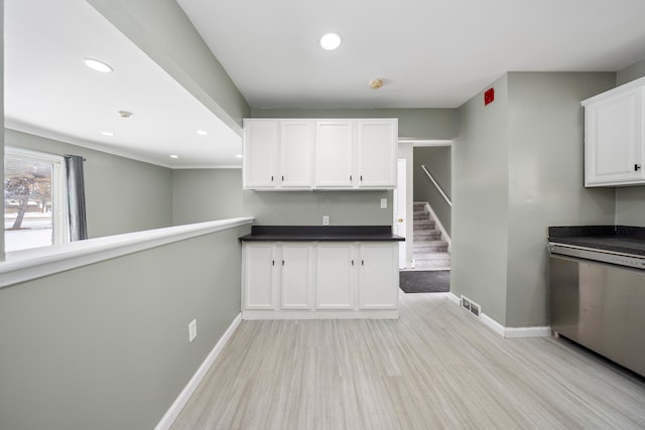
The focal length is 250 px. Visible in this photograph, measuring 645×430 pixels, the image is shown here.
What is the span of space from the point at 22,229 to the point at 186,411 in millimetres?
3648

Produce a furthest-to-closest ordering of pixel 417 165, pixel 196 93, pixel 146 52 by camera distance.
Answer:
pixel 417 165, pixel 196 93, pixel 146 52

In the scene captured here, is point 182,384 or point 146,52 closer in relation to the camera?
point 146,52

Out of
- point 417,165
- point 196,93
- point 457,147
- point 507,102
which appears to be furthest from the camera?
point 417,165

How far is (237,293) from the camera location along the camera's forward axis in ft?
8.76

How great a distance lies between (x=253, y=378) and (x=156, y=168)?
563cm

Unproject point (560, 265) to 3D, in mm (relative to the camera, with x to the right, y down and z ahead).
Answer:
(2126, 449, 2242)

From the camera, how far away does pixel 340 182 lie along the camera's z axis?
2836 millimetres

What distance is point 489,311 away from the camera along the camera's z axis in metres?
2.61

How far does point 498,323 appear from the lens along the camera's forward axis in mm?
2471

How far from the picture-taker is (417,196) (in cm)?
723

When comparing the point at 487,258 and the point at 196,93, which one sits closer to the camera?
the point at 196,93

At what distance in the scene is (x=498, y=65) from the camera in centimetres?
228

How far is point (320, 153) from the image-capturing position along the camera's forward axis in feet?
9.26

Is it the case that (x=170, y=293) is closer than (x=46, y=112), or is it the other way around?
(x=170, y=293)

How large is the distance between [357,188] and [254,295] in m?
1.65

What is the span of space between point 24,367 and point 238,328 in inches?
77.9

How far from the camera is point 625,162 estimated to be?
203 cm

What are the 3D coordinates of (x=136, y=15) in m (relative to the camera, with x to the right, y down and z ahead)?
(-0.86, -0.92, 1.16)

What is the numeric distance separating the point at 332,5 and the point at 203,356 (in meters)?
2.58

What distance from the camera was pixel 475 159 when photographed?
288cm

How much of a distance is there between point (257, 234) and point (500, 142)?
2.82m

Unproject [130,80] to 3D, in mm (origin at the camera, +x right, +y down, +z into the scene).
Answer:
(-1545, -1087, 2023)
